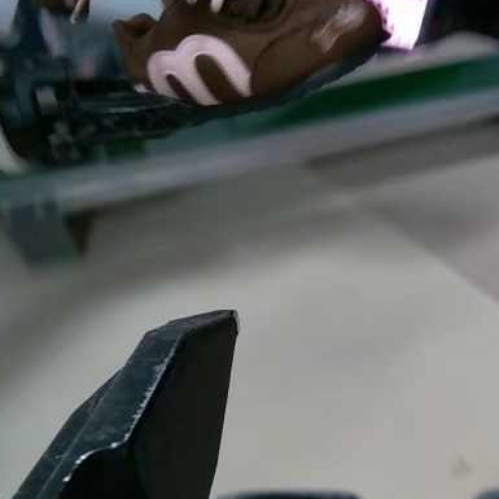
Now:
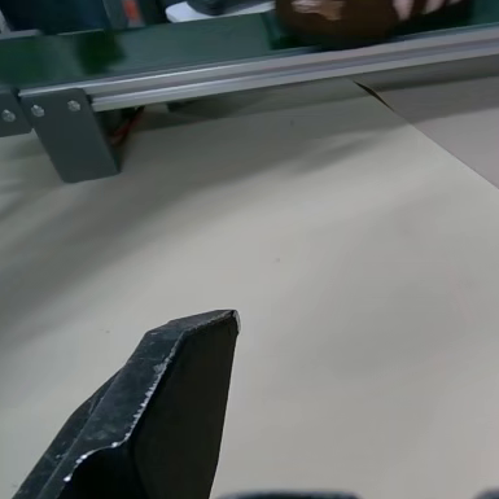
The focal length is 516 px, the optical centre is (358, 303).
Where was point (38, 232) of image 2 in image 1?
[9, 322]
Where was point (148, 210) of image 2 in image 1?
[112, 293]
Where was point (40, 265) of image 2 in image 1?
[14, 354]
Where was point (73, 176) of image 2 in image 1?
[40, 267]
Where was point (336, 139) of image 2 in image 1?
[281, 213]
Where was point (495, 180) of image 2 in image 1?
[423, 242]
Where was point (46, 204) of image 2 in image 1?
[15, 294]
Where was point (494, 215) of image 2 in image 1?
[423, 275]
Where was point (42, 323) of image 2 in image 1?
[18, 410]
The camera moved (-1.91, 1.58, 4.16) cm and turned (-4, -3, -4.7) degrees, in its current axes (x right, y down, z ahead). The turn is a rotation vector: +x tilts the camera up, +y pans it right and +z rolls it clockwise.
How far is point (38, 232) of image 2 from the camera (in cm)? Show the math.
Match in image 1: (9, 322)
Lens distortion: too large to triangulate
Depth: about 35.0 cm
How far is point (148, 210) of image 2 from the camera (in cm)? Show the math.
Match in image 1: (112, 293)
Lens distortion: small
With the camera's turn undone = (112, 293) rotated by (4, 3, 4.7) degrees = (146, 239)
Disparity in y = 239 - 210 = 29 px
Pixels from centre = 239 - 303 = -64 px
Depth = (focal length * move down - pixels from centre * move ahead) / disparity = (516 * 1.58 - (-64) * 4.16) / 29 = (815.28 - (-266.24)) / 29 = 1081.52 / 29 = 37.3 cm
